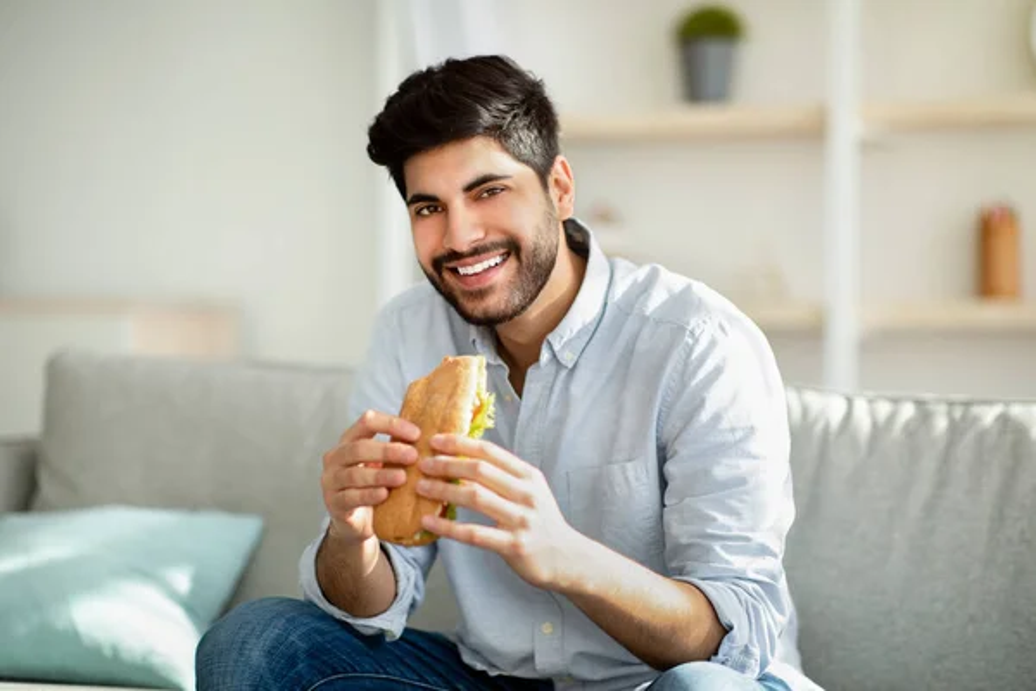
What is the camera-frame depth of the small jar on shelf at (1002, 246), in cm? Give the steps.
Edge pixels: (999, 204), (999, 299)
Actual size across the line of sight ≈ 27.2 cm
Size in the image = 299 - 204 = 95 px
Focal length ≈ 1330 px
Depth = focal length · actual size / size in the image = 1330 · 27.2 / 95 = 380.8 cm
